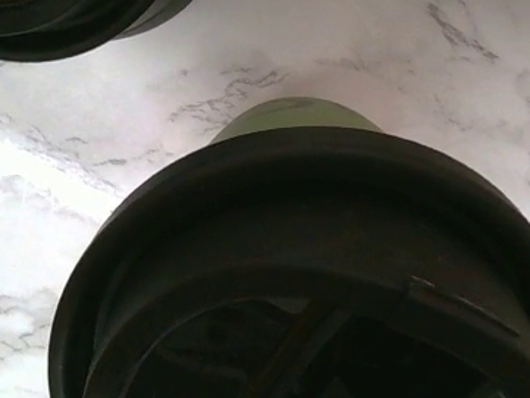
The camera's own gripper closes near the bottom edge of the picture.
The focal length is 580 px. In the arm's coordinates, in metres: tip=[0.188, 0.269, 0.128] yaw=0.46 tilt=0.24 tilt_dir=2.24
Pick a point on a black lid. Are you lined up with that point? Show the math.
Black lid: at (314, 316)
Going straight down, the gripper lands at: (248, 379)
Gap right in the picture ≈ 0.009 m
Gap up in the picture ≈ 0.017 m
Picture right, in the arm's axes = (cos(yaw), sin(yaw)) = (cos(0.46), sin(0.46)) = (0.896, 0.444)
Picture up, in the arm's axes = (-sin(yaw), cos(yaw)) = (-0.444, 0.896)
Move = gap right × picture right + gap up × picture up = 0.009 × (0.896, 0.444) + 0.017 × (-0.444, 0.896) = (0.001, 0.019) m
New position = tip + move = (0.188, 0.269) + (0.001, 0.019) = (0.189, 0.288) m
Length of the move = √(0.001² + 0.019²) = 0.019 m
Lined up (within 0.02 m)? 0.019 < 0.02, so yes
